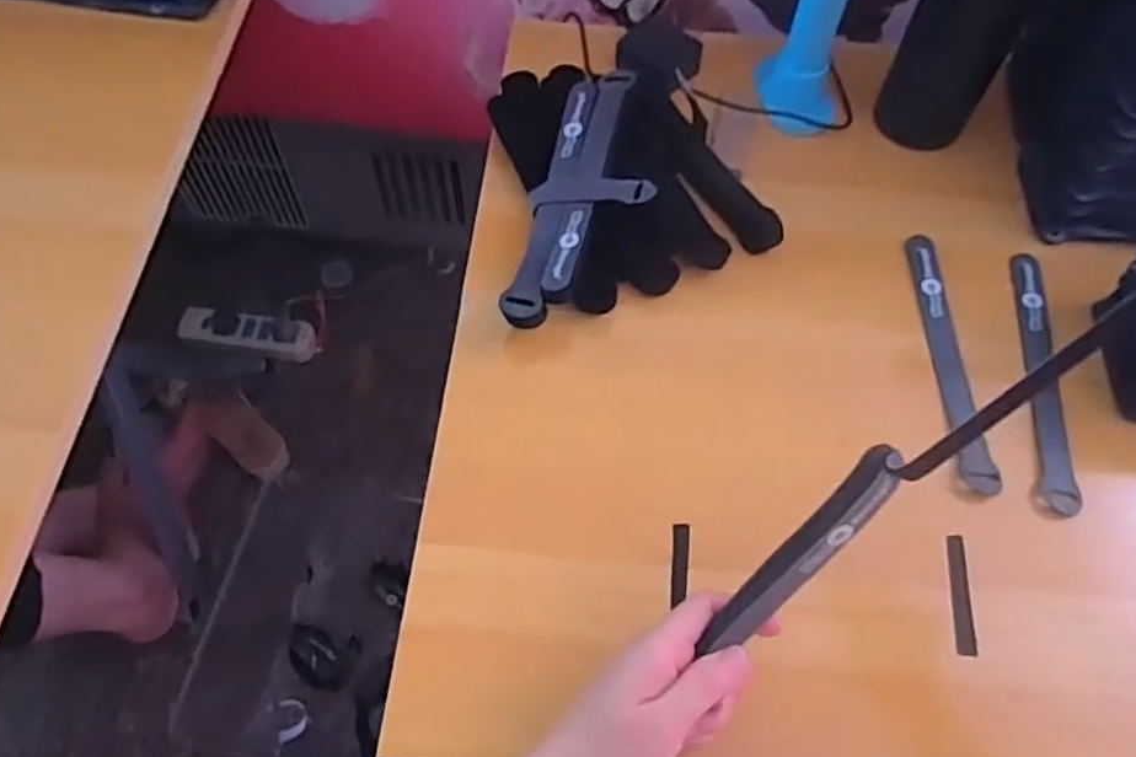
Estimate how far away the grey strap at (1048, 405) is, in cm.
49.5
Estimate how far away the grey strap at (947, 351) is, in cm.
50.1
